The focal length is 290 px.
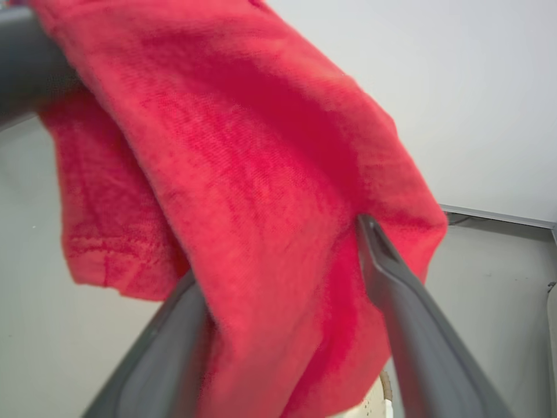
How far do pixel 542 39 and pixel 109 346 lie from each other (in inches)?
39.20

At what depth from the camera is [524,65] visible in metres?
0.442

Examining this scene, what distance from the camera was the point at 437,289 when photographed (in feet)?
1.979

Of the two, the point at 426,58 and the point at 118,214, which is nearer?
the point at 118,214

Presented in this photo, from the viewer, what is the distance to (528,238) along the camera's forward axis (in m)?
0.659

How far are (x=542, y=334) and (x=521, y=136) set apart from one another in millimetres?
392

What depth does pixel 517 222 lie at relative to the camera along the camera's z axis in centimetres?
62.7

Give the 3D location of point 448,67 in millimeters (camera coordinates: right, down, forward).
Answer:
(322, -270, 503)

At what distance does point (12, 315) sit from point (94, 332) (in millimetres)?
193

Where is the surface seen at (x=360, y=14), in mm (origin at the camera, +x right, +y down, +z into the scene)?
(156, -374, 521)

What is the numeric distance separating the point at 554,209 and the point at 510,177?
0.431ft

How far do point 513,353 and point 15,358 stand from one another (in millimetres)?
970

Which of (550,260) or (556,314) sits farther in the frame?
(550,260)

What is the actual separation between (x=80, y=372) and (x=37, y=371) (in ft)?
0.316

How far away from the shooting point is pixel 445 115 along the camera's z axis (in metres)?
0.558

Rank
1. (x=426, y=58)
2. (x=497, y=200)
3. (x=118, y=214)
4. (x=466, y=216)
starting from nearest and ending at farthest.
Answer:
(x=118, y=214) < (x=426, y=58) < (x=497, y=200) < (x=466, y=216)

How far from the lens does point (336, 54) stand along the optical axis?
58.7 cm

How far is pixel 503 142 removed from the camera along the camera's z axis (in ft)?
1.755

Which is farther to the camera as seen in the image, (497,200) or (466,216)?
(466,216)

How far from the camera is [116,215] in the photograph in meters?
0.101

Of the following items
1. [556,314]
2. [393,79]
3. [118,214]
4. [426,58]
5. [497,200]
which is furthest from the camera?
[497,200]

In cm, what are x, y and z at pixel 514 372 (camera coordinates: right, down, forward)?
(41.9, 29.3, 45.3)

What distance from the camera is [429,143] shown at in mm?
610
